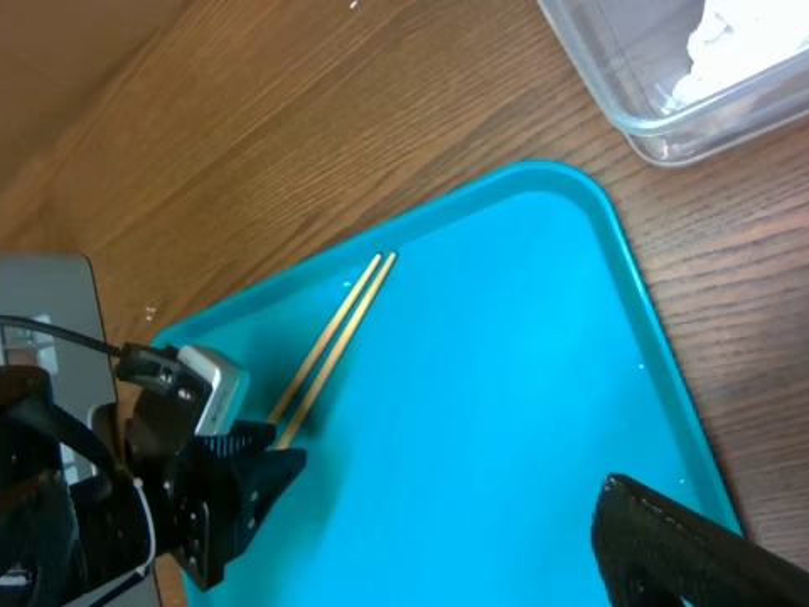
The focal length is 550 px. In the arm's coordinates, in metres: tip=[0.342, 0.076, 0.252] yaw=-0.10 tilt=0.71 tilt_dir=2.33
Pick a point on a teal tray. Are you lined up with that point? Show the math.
Teal tray: at (506, 395)
Where the gripper would land if it went straight down: (579, 369)
Gap right in the image: about -0.041 m
Gap up in the image: about -0.019 m
Image right, in the arm's axes = (cos(yaw), sin(yaw)) = (cos(-0.10), sin(-0.10)) = (0.995, -0.100)
Image up, in the arm's axes = (-sin(yaw), cos(yaw)) = (0.100, 0.995)
Move = gap right * image right + gap up * image up = -0.041 * (0.995, -0.100) + (-0.019) * (0.100, 0.995) = (-0.043, -0.015) m
New position = tip + move = (0.342, 0.076) + (-0.043, -0.015) = (0.299, 0.061) m
Length of the move = sqrt((-0.043)^2 + (-0.015)^2) = 0.046 m
Lined up (within 0.02 m)? 0.046 >= 0.02, so no
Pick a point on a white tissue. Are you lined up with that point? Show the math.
White tissue: at (752, 32)
Where the gripper would land if it went straight down: (579, 369)
Gap right in the image: about 0.078 m
Gap up in the image: about 0.159 m
Image right, in the arm's axes = (cos(yaw), sin(yaw)) = (cos(-0.10), sin(-0.10)) = (0.995, -0.100)
Image up, in the arm's axes = (-sin(yaw), cos(yaw)) = (0.100, 0.995)
Move = gap right * image right + gap up * image up = 0.078 * (0.995, -0.100) + 0.159 * (0.100, 0.995) = (0.094, 0.150) m
New position = tip + move = (0.342, 0.076) + (0.094, 0.150) = (0.436, 0.226) m
Length of the move = sqrt(0.094^2 + 0.150^2) = 0.177 m
Lined up (within 0.02 m)? 0.177 >= 0.02, so no
